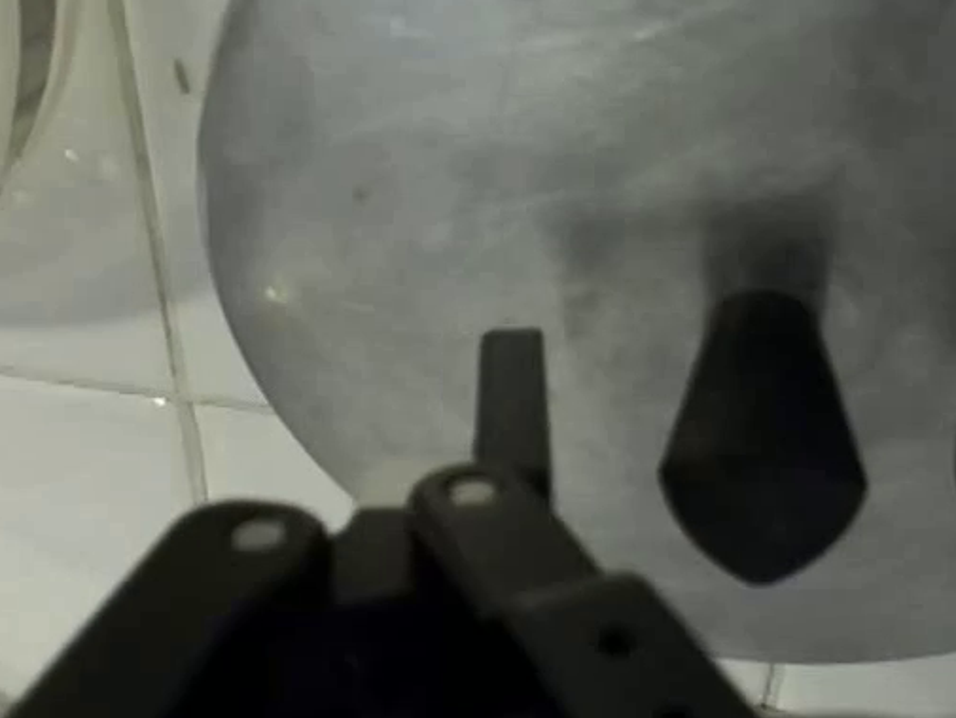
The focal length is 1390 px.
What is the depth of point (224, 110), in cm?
17.9
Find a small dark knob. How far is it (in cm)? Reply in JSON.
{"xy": [760, 476], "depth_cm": 15.4}
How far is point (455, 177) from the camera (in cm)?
17.6
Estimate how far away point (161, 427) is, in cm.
24.9
